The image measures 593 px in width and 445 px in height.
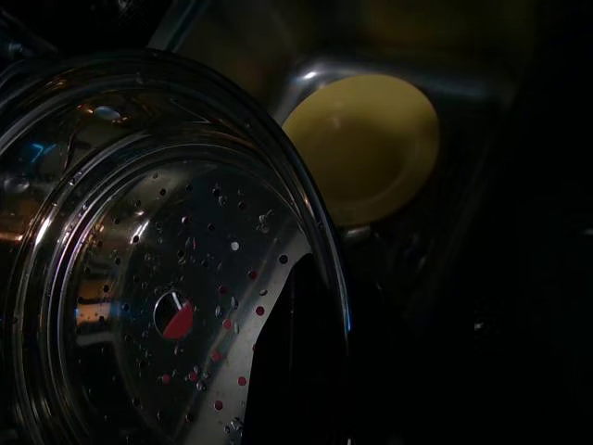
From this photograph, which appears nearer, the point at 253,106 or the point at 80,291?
the point at 253,106

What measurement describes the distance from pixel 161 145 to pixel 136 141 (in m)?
0.011

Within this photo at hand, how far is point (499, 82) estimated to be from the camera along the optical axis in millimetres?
393

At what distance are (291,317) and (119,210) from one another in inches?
4.88

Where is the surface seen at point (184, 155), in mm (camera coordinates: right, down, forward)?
(-45, -26, 151)

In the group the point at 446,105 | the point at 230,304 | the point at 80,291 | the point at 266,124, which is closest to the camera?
the point at 266,124

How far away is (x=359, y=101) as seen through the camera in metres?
0.473

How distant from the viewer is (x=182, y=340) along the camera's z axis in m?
0.151

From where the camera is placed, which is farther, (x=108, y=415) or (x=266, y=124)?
(x=108, y=415)

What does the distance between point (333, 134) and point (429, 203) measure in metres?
0.156

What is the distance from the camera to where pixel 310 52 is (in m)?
0.488

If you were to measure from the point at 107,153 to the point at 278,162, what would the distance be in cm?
10.3

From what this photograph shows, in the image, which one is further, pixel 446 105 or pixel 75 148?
pixel 446 105

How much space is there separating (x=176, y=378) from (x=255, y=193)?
8.1 centimetres

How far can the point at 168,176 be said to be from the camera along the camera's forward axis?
6.25 inches

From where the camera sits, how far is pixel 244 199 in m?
0.146

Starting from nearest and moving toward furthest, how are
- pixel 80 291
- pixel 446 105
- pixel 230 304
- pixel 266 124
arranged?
pixel 266 124, pixel 230 304, pixel 80 291, pixel 446 105

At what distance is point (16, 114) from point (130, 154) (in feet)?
0.134

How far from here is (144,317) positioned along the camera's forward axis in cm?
16.2

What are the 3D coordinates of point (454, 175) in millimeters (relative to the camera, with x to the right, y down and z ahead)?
(165, -46, 392)

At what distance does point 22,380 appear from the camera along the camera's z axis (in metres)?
0.159

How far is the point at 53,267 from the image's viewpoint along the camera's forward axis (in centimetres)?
16.7

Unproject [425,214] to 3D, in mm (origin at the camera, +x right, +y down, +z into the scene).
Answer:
(134, -5, 390)
